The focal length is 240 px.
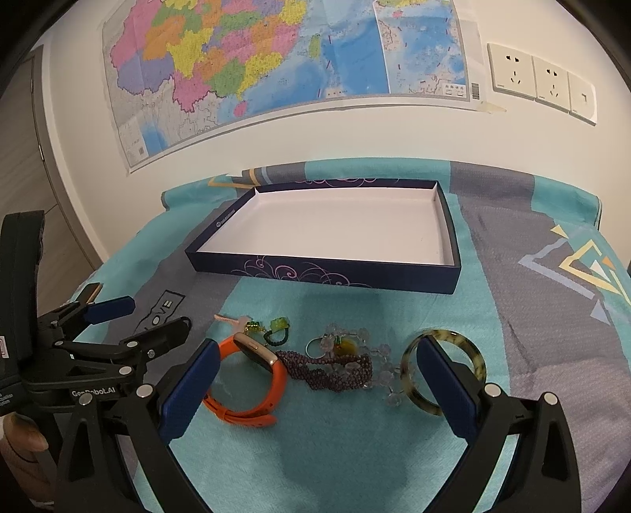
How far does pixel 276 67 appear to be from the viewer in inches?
12.01

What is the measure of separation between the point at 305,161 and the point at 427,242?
0.931 feet

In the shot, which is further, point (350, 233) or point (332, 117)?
point (332, 117)

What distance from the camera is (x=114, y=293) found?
0.287 metres

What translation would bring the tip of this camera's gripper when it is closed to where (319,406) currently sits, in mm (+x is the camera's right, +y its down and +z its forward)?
(0, 50, 11)

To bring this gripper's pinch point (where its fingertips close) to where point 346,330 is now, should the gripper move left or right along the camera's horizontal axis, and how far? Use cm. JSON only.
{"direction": "right", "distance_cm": 2.2}

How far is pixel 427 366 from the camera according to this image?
0.097 m

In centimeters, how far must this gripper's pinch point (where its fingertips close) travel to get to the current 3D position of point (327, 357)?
4.0

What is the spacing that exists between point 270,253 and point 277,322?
0.108 m

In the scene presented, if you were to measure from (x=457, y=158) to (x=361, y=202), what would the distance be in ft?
0.640

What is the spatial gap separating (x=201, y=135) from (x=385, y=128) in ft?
1.282

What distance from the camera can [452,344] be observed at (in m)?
0.152

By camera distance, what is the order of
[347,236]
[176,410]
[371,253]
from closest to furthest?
1. [176,410]
2. [371,253]
3. [347,236]

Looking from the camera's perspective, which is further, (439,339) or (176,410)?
(439,339)

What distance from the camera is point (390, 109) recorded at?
12.31 inches

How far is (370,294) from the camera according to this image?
0.205 m

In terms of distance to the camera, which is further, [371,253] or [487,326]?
[371,253]

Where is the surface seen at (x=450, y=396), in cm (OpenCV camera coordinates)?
(5.1, 4.7, 7.3)

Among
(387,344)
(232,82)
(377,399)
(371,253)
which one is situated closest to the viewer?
(377,399)

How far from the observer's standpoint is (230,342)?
0.170 m

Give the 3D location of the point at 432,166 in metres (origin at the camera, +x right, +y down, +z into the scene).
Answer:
(0.190, -0.174, 0.336)

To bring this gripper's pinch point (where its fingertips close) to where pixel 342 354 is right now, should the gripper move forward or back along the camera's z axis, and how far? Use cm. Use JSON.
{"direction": "forward", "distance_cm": 2.9}

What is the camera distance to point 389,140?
0.347 meters

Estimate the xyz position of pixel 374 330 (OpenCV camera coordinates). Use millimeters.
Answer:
(44, 43, 178)

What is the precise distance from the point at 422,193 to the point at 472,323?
21.4 cm

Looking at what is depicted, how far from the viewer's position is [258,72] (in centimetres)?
31.6

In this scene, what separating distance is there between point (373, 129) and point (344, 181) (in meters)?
0.118
